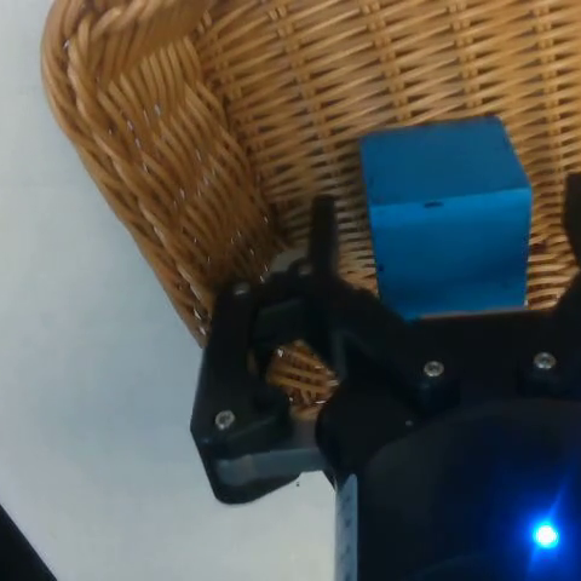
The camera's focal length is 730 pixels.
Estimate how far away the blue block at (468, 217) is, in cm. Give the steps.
Physical size ≈ 5.0 cm
Edges: (371, 230), (530, 209)
Size in the image = √((530 - 371)² + (230 - 209)²) = 160 px
Distance = focal length · physical size / size in the image = 730 · 5.0 / 160 = 22.8 cm
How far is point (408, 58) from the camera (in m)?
0.251
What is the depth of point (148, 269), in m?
0.332
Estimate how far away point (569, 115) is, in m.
0.266
